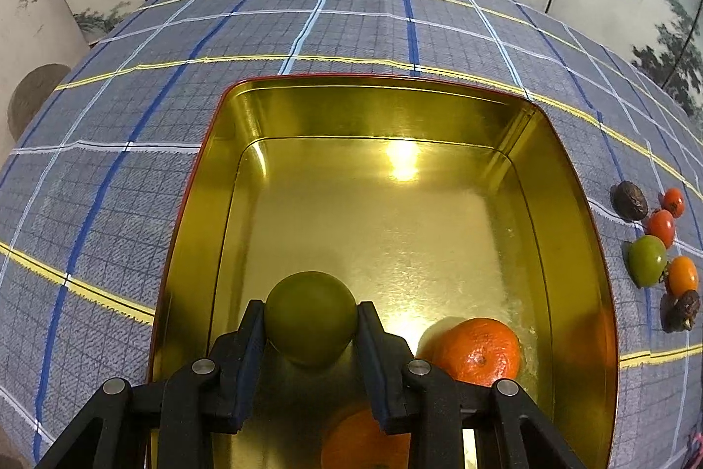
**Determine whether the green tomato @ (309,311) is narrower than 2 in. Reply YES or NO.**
YES

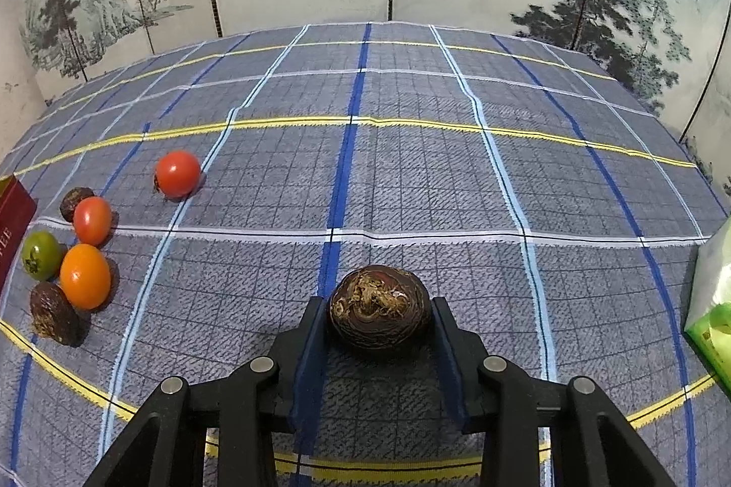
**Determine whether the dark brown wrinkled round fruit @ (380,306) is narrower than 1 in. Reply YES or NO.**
NO

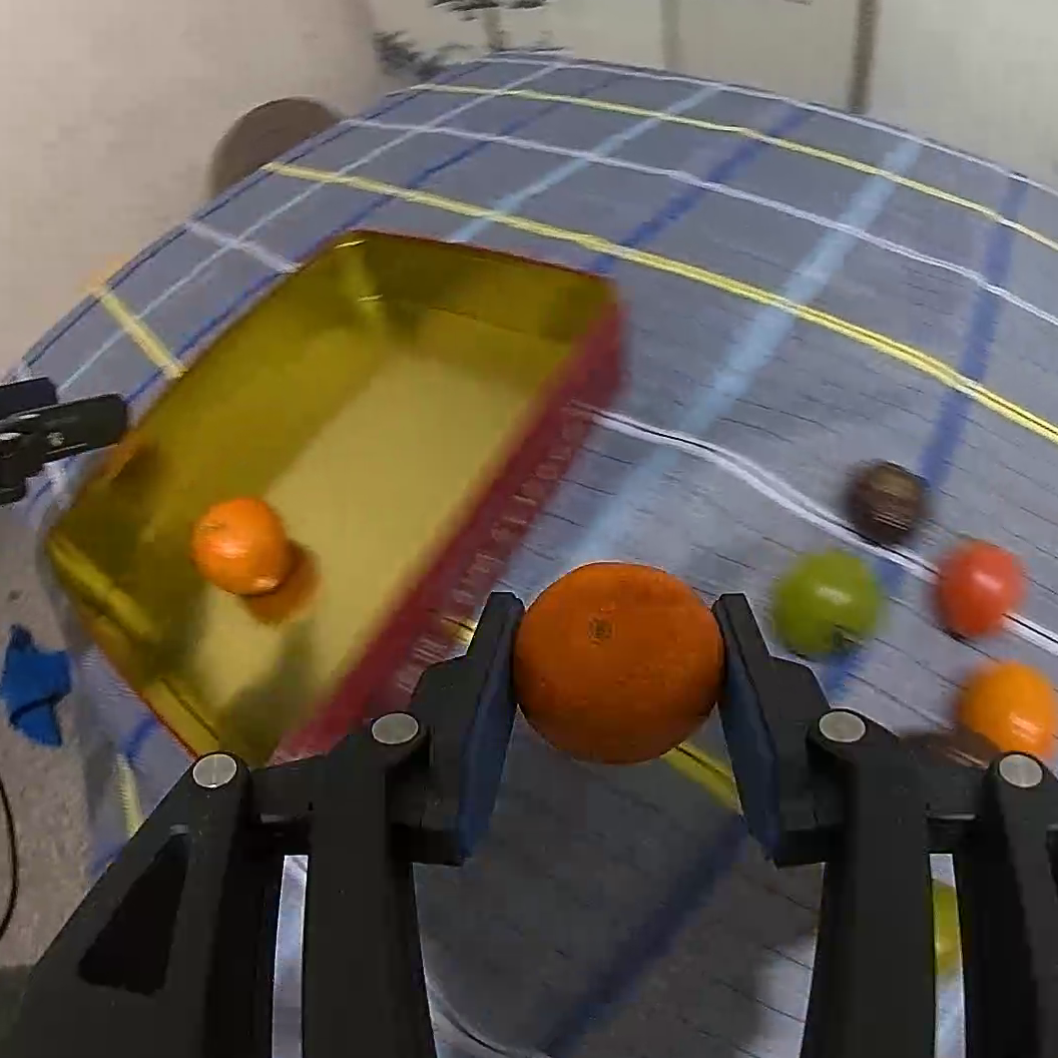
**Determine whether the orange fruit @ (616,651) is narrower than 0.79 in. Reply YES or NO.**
NO

